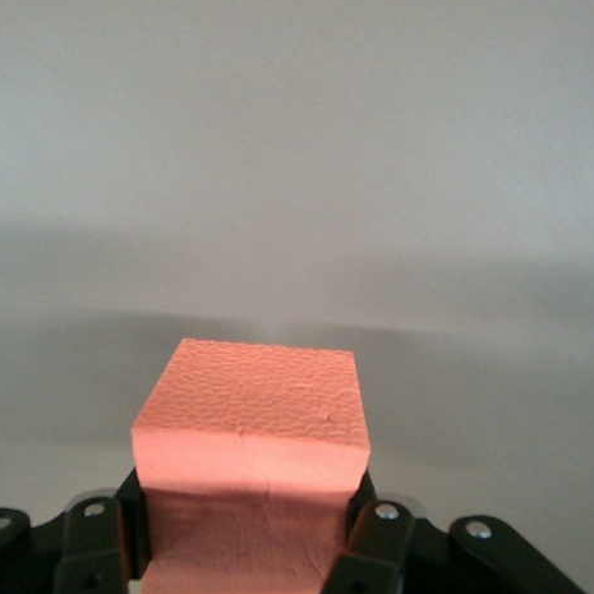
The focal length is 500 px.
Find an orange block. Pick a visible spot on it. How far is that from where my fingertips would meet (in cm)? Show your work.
Where the fingertips would meet: pixel (255, 485), depth ≈ 16.4 cm
Orange block: pixel (249, 432), depth ≈ 12.0 cm
Ahead = object depth - fingertip depth = 12.0 - 16.4 = -4.4 cm
Right of the fingertips ≈ 0.1 cm
Down from the fingertips ≈ -3.0 cm
Total distance = √(ahead² + right² + down²) = √((-4.4)² + 0.1² + (-3.0)²) = 5.3 cm
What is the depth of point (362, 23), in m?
0.246
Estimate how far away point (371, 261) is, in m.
0.266
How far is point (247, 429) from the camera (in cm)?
12.1
